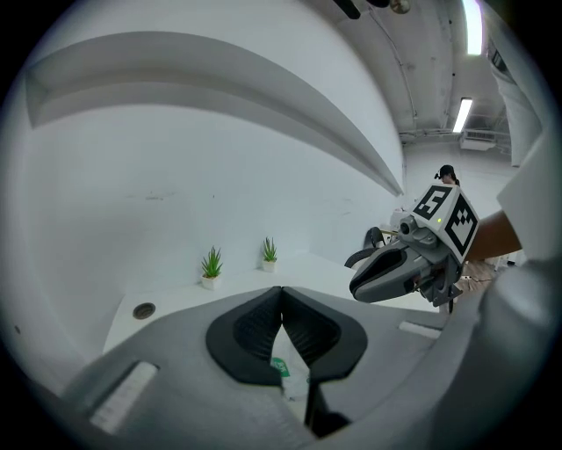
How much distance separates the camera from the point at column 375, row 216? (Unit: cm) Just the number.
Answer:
152.1
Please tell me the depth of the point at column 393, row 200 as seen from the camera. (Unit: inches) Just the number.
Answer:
99.5
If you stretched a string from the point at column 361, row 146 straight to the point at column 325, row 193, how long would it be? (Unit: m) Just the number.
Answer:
0.569
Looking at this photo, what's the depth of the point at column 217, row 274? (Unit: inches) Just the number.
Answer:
15.0
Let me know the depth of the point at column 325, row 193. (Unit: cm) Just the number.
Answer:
75.0
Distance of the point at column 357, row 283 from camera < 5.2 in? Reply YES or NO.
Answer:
NO
